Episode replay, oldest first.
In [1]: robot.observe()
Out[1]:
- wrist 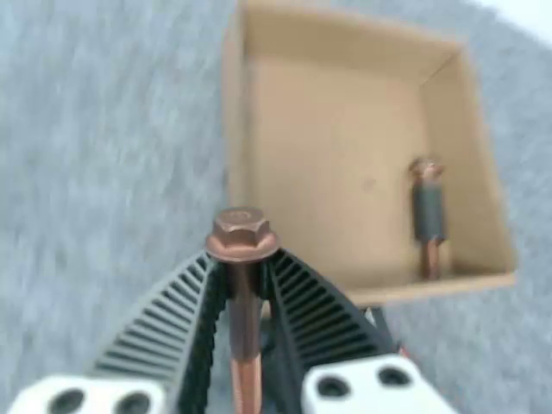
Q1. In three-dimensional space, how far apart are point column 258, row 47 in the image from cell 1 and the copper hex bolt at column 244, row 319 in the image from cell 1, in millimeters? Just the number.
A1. 196

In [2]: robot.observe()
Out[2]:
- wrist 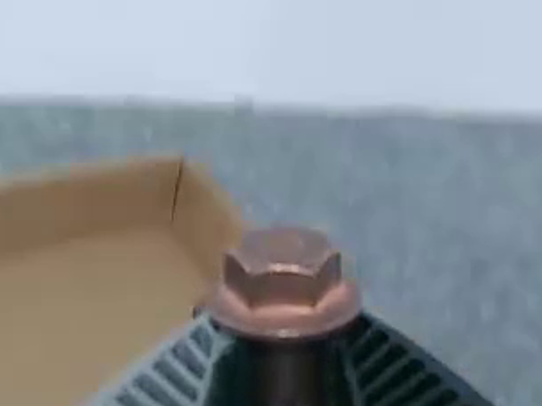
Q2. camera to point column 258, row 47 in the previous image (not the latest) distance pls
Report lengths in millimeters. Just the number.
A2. 259

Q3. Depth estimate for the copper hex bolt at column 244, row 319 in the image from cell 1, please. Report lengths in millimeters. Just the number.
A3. 121

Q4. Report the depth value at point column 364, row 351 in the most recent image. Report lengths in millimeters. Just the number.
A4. 108

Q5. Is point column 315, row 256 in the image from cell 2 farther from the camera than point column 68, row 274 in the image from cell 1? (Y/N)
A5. N

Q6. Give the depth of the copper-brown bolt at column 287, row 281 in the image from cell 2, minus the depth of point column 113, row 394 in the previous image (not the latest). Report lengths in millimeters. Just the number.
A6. 44

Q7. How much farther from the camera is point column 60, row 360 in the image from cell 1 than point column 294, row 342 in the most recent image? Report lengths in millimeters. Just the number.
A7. 77

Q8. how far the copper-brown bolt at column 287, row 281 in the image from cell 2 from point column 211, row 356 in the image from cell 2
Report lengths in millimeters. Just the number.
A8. 14

